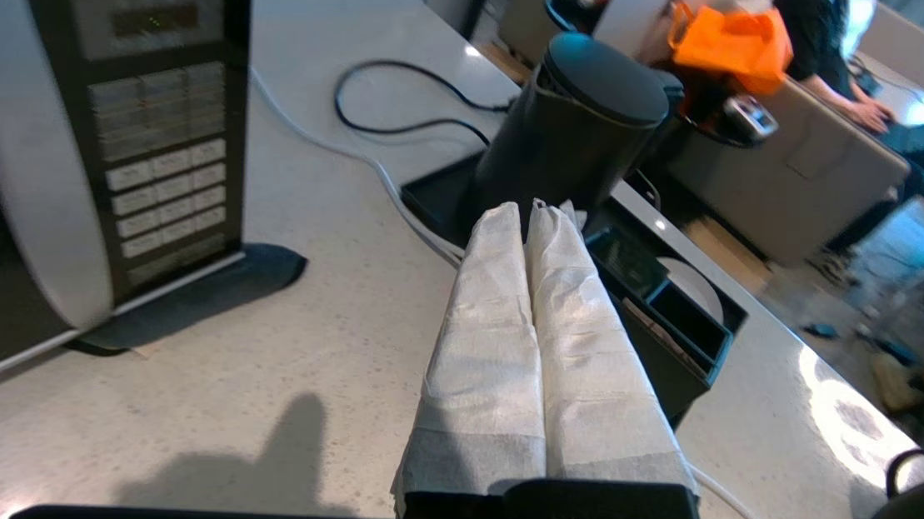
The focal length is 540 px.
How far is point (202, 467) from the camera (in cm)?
35.6
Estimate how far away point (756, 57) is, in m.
1.509
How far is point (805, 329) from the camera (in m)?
1.924
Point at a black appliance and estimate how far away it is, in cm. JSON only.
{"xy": [575, 127], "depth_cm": 43.2}
